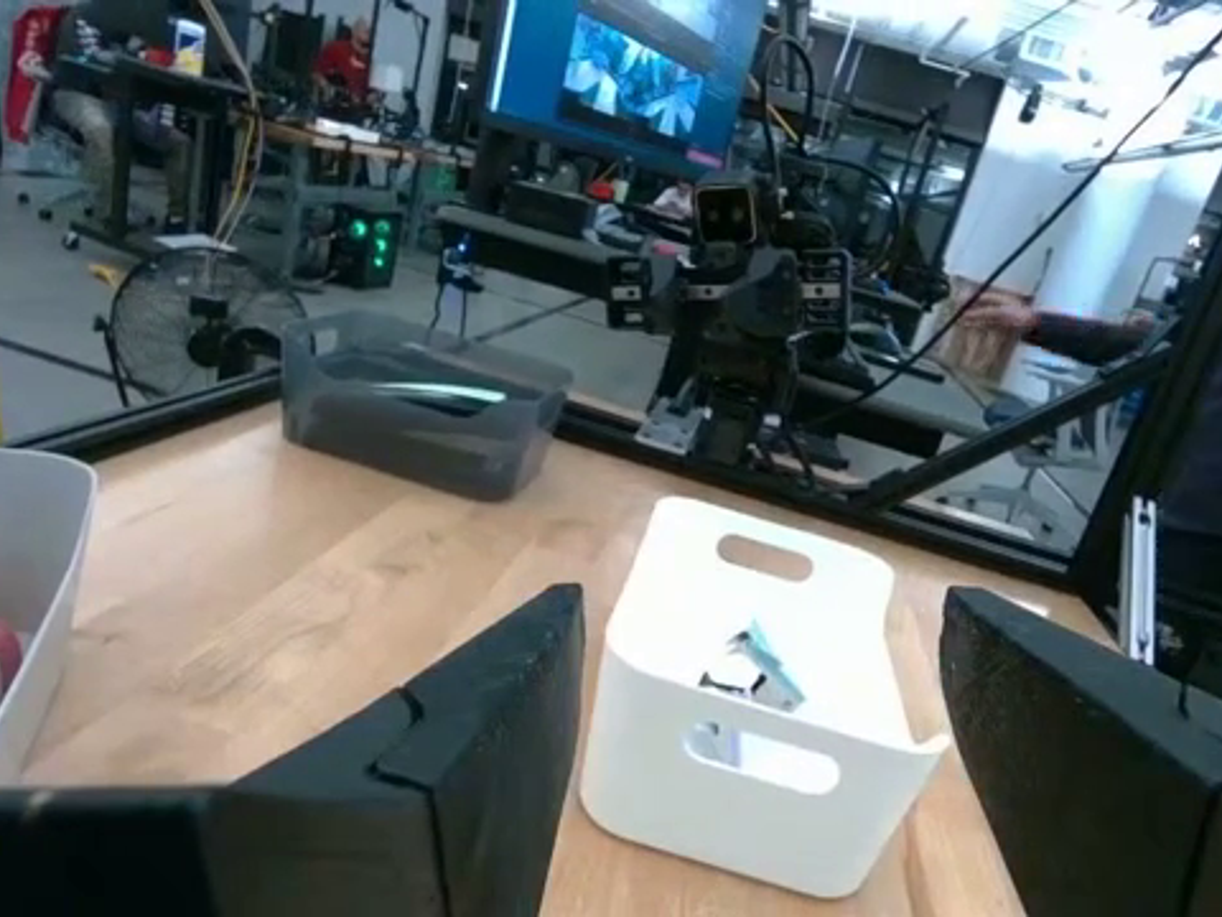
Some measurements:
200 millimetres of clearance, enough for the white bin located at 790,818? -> Yep
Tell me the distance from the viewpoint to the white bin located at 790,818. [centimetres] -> Roughly 31.6 centimetres.
